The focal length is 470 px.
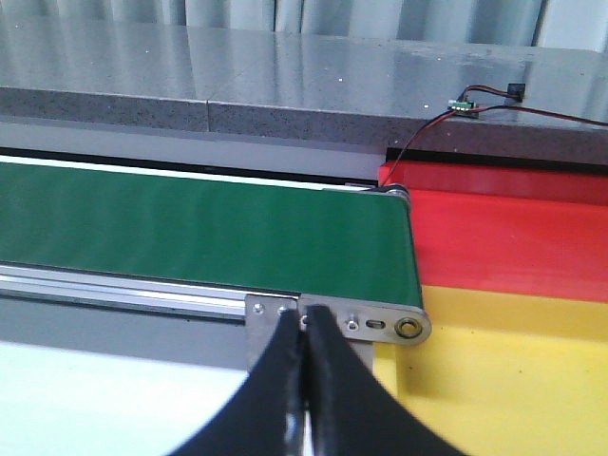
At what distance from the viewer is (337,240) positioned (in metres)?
0.346

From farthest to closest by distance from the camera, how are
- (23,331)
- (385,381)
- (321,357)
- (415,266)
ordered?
1. (23,331)
2. (415,266)
3. (385,381)
4. (321,357)

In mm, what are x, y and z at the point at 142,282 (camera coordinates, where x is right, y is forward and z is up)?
(-101, 299, -42)

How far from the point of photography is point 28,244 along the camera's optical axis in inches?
12.91

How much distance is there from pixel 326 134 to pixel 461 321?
0.280 meters

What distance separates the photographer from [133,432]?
28.3 centimetres

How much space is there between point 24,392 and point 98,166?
36.5 cm

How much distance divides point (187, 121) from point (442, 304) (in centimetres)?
37.4

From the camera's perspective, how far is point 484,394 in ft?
1.020

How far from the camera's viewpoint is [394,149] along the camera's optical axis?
568mm

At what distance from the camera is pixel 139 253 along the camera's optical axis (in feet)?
1.059

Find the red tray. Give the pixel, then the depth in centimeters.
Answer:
[513,237], 48.8 centimeters

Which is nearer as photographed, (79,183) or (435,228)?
(79,183)

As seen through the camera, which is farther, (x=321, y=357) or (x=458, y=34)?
(x=458, y=34)

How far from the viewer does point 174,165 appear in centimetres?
62.1

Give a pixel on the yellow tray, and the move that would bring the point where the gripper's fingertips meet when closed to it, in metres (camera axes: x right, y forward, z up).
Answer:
(503, 380), offset (0.136, 0.206, -0.080)

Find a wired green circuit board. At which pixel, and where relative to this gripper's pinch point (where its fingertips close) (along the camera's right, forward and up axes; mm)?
(463, 104), offset (186, 433, 163)

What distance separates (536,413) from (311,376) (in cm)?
27.1

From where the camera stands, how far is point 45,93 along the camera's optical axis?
58.4 cm

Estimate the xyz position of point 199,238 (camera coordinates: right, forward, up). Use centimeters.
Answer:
(-7.4, 34.2, -1.6)
